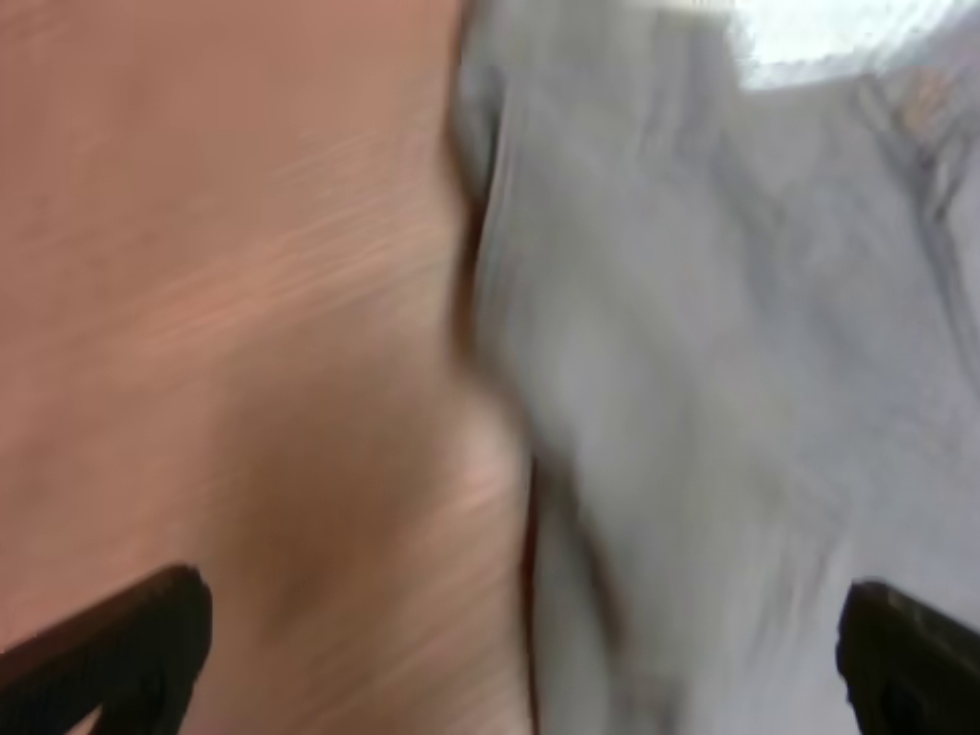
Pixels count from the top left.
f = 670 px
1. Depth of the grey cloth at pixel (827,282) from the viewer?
Depth: 26.0 cm.
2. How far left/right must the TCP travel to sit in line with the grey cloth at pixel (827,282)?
Best guess: 11.8 cm to the right.
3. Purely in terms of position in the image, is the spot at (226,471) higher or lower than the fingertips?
The spot at (226,471) is higher in the image.
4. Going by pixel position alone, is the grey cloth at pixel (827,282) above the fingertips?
Yes.
